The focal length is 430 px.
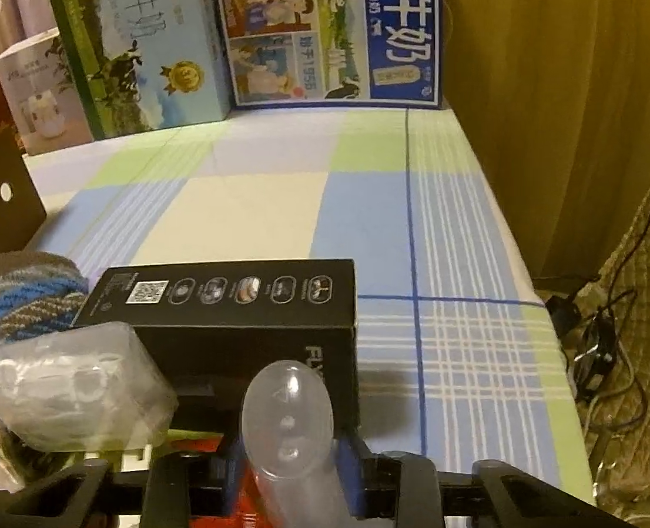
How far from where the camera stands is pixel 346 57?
525 millimetres

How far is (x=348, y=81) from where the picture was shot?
546 millimetres

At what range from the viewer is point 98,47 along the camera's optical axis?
480 millimetres

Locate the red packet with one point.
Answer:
(234, 523)

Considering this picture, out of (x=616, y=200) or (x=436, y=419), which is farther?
(x=616, y=200)

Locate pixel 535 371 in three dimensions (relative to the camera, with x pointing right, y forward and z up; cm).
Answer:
(12.6, 23.5, -5.9)

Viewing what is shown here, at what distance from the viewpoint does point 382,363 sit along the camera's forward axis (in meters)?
0.25

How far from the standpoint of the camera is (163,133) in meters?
0.56

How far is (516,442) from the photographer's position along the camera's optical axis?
0.20 metres

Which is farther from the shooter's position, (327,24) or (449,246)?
(327,24)

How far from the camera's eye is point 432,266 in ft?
1.02

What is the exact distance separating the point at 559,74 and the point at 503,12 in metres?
0.14

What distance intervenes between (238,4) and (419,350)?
48.4 centimetres

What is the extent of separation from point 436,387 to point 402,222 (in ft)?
0.52

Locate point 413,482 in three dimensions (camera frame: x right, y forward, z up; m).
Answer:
(0.018, 0.079, -0.043)

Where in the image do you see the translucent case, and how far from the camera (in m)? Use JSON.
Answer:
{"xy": [292, 441], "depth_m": 0.121}

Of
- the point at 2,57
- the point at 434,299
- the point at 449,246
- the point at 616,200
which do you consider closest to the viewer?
the point at 434,299

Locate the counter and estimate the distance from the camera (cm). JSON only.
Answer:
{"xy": [439, 253], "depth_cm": 32.2}

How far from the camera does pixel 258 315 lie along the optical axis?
17.2 cm

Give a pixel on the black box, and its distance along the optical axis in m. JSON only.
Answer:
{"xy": [234, 323], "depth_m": 0.170}

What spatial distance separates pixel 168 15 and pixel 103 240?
0.31 m
